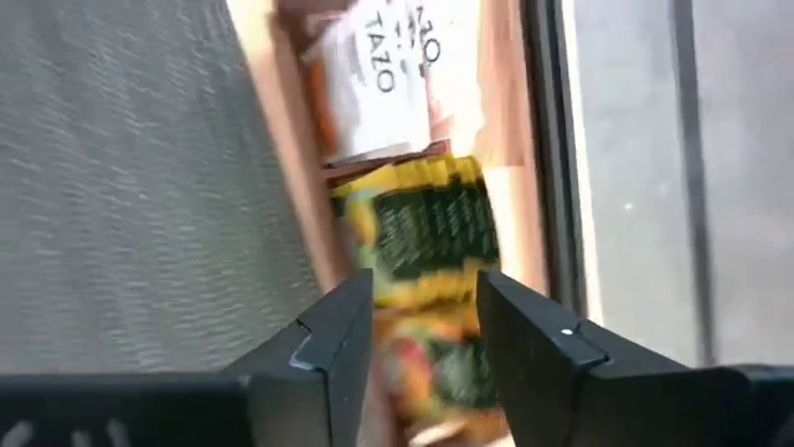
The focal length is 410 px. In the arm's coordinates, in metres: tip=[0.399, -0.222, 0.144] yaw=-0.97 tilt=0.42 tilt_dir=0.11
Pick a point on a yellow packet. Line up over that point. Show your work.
Yellow packet: at (427, 242)
Where the gripper would land: (378, 260)
Gap right in the picture ~ 0.020 m
Gap up in the picture ~ 0.009 m
Picture right, in the arm's axes = (cos(yaw), sin(yaw)) = (cos(-0.97), sin(-0.97)) = (0.565, -0.825)
Picture up, in the arm's axes = (-sin(yaw), cos(yaw)) = (0.825, 0.565)
Move = gap right * picture right + gap up * picture up = 0.020 * (0.565, -0.825) + 0.009 * (0.825, 0.565) = (0.019, -0.011) m
New position = tip + move = (0.399, -0.222) + (0.019, -0.011) = (0.418, -0.233) m
Length of the move = sqrt(0.019**2 + (-0.011)**2) = 0.022 m
Lined up to begin with (within 0.02 m)? 0.022 >= 0.02, so no
